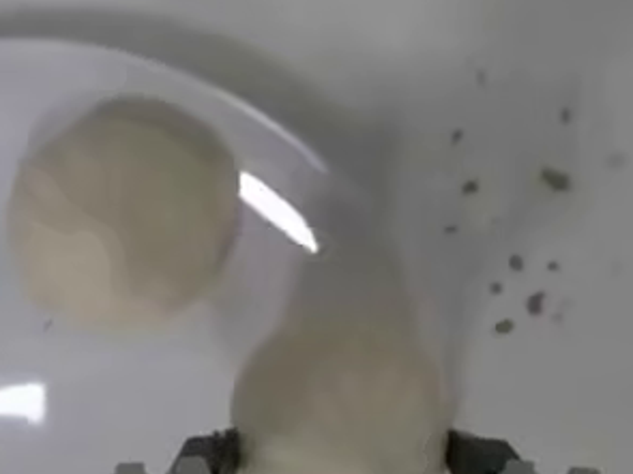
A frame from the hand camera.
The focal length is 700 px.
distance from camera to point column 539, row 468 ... 0.32 metres
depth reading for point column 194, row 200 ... 0.26 metres
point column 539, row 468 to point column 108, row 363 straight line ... 0.20 metres
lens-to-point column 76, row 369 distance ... 0.28 metres
